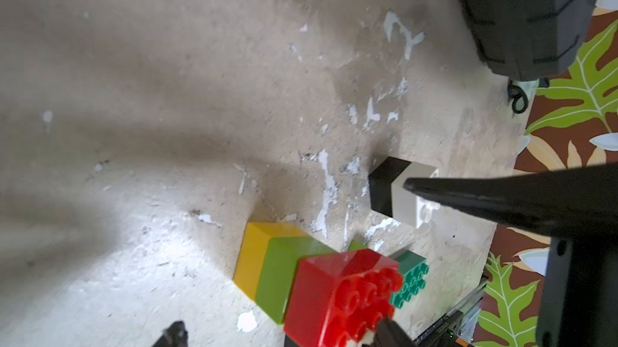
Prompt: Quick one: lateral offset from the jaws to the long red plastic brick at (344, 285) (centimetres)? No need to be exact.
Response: 2 centimeters right.

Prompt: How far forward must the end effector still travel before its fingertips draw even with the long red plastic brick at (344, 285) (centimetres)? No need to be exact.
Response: 2 centimeters.

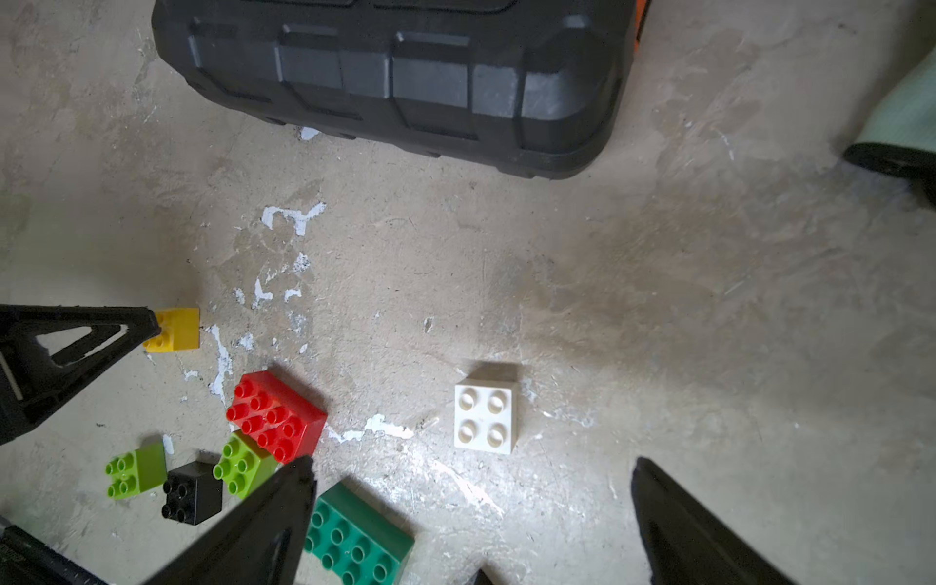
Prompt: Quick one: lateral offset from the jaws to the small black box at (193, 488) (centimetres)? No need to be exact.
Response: 20 centimeters left.

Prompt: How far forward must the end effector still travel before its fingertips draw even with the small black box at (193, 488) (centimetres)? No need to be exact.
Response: 9 centimeters.

